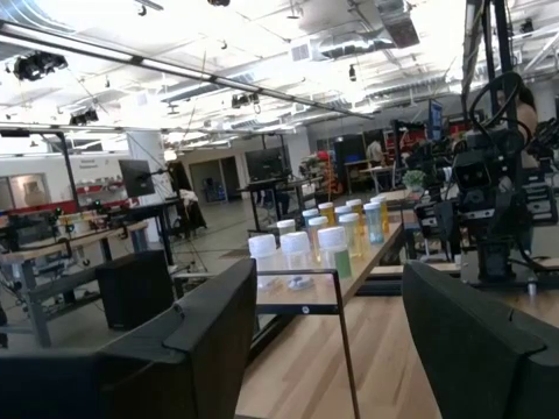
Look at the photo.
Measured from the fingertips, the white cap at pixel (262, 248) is 13.2 in away.
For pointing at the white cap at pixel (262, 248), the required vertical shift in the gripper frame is down.
